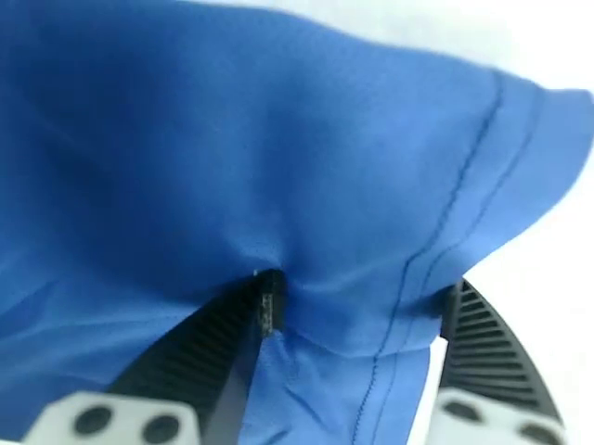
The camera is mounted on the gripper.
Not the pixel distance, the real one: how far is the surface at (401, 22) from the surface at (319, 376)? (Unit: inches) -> 4.3
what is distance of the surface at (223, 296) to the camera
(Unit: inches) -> 4.5
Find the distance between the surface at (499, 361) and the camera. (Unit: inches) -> 3.5
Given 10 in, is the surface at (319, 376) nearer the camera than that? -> yes
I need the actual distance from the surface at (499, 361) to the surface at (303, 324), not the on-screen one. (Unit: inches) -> 2.4
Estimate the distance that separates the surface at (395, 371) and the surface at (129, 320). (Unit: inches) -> 3.4
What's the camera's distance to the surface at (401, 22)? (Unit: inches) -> 3.4
